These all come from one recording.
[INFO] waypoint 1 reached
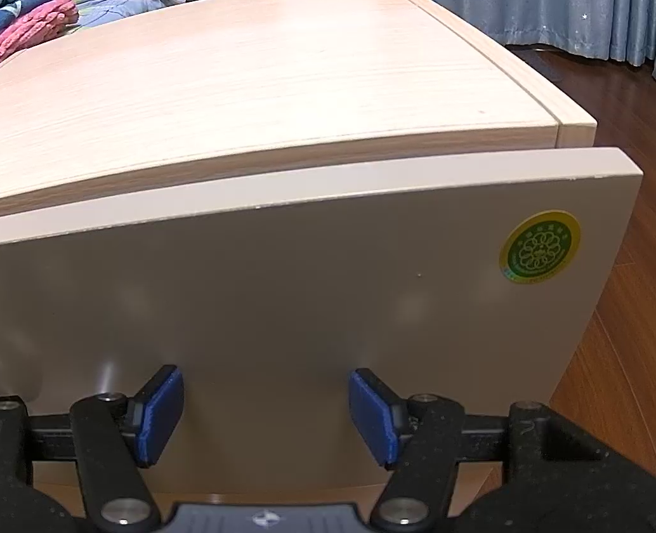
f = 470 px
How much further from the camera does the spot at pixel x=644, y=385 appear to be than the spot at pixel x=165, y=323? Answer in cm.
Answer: around 41.9 cm
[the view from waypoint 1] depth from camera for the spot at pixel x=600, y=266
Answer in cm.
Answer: around 11.9 cm
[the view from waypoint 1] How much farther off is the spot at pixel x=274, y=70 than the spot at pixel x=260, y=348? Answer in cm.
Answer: around 5.9 cm
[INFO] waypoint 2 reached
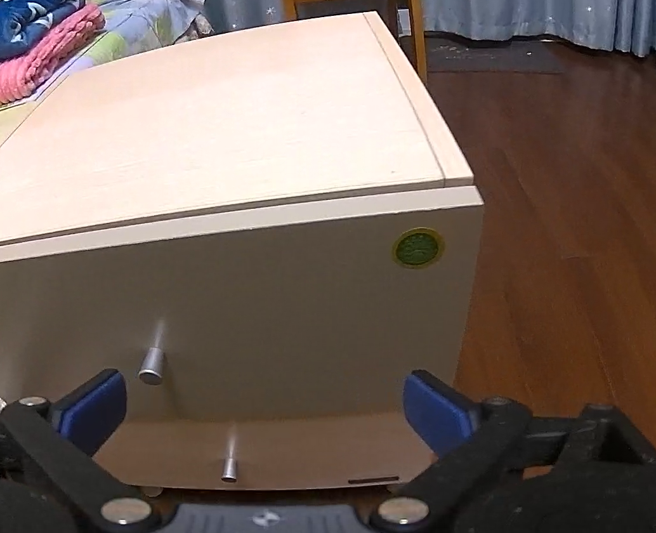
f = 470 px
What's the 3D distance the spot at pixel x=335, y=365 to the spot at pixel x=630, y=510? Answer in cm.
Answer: around 24.0 cm
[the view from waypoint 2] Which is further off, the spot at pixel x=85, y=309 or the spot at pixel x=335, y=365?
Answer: the spot at pixel x=335, y=365
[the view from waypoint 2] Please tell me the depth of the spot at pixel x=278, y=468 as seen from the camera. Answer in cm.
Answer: around 40.2 cm
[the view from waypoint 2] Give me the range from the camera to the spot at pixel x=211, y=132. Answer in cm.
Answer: around 28.7 cm
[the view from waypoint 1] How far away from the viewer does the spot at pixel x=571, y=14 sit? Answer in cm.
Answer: around 130.5 cm
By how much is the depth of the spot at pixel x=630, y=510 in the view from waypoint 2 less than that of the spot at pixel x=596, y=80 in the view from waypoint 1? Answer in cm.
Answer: 125.6 cm
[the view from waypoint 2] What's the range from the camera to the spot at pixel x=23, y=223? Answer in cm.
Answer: around 24.6 cm
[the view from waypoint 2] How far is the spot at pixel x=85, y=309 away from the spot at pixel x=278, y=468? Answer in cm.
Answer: around 24.5 cm
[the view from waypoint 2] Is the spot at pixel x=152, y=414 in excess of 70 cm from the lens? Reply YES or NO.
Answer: NO
